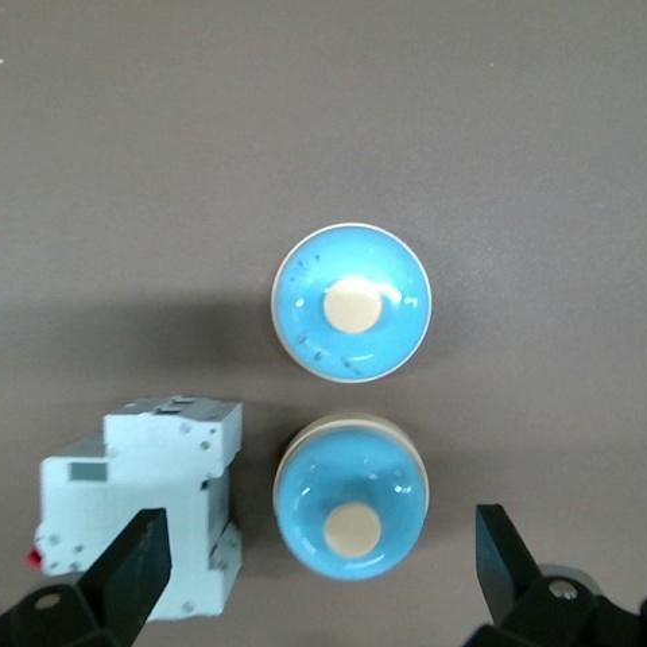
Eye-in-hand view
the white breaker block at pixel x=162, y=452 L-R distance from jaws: left 0.060 m
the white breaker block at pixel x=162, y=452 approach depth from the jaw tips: 0.029 m
